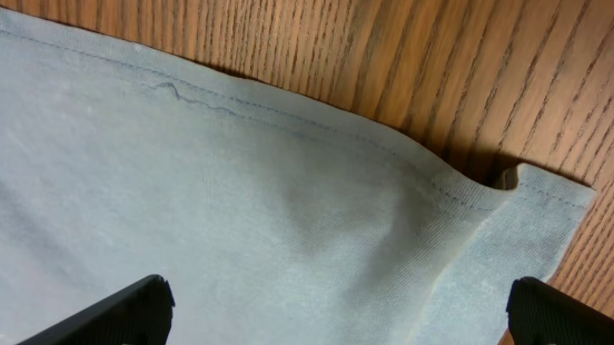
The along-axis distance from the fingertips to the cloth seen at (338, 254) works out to 67 mm.
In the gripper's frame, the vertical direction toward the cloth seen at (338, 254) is down.
